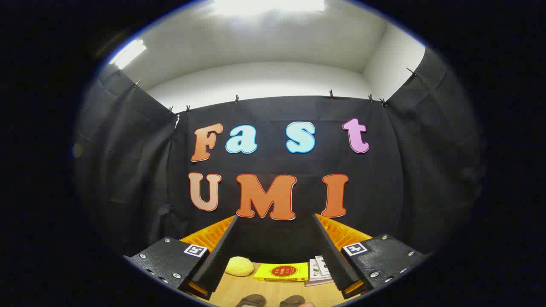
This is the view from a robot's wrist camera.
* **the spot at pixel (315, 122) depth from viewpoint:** 93cm
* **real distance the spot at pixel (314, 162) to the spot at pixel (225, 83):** 164cm
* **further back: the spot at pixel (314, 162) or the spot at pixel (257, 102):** the spot at pixel (257, 102)
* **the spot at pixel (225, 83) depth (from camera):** 152cm
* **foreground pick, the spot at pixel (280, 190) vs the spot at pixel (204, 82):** the spot at pixel (280, 190)
